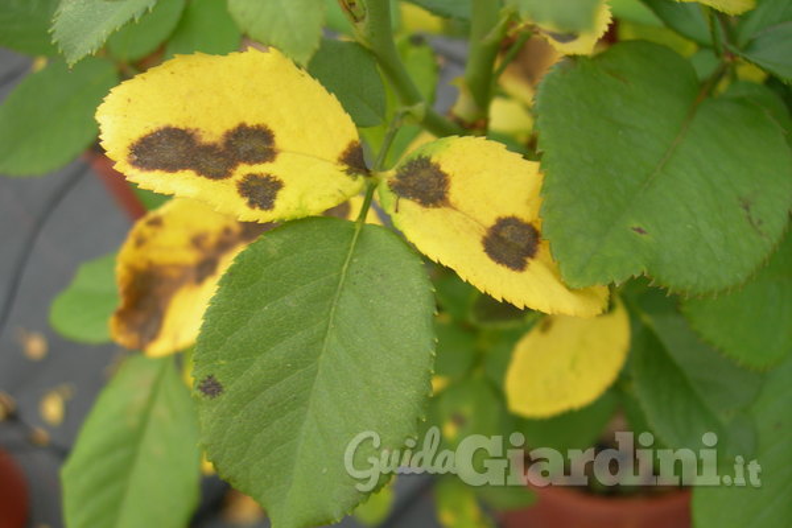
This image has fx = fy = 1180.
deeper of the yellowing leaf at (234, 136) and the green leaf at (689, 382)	The green leaf
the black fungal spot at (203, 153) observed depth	0.20 m
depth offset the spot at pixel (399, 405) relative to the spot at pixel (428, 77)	-0.09 m
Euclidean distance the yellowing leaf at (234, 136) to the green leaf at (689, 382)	0.14 m
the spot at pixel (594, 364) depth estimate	0.28 m
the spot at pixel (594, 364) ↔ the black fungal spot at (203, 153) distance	0.12 m
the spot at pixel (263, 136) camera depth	0.21 m
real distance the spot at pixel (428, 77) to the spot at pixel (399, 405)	0.11 m
